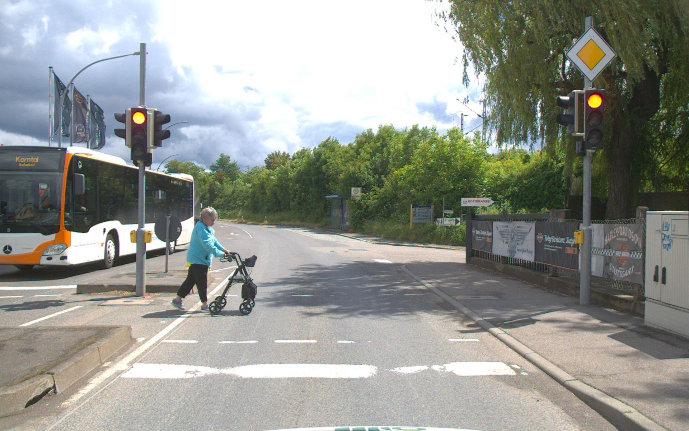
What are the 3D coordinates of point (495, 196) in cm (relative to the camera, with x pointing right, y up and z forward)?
(942, 98, 3748)

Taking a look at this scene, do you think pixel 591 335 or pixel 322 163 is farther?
pixel 322 163

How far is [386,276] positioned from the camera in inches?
539

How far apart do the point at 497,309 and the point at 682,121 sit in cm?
1512

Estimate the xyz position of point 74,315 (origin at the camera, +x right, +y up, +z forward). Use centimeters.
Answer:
(-405, -145, 853)

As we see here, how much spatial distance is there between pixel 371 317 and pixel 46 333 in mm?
4251

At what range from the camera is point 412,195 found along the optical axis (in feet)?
124

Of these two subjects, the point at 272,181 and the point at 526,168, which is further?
the point at 272,181

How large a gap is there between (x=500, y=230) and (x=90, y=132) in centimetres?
2613

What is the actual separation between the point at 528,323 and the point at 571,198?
14.5m

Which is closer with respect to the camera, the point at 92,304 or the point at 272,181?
the point at 92,304

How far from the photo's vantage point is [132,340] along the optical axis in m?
6.60

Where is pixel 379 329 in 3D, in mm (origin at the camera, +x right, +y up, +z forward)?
(393, -1482, 7653)

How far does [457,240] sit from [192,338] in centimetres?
2735

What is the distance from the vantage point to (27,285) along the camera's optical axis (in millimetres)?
12271

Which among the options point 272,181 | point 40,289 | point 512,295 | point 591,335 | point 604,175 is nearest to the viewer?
point 591,335

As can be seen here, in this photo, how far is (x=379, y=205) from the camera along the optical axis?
4336cm

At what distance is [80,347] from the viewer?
19.0ft

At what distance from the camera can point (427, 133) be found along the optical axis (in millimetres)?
41375

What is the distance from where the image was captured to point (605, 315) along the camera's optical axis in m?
8.03

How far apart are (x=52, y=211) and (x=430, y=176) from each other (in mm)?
26272

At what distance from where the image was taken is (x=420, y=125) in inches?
1630

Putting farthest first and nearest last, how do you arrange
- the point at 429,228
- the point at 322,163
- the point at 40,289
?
the point at 322,163, the point at 429,228, the point at 40,289
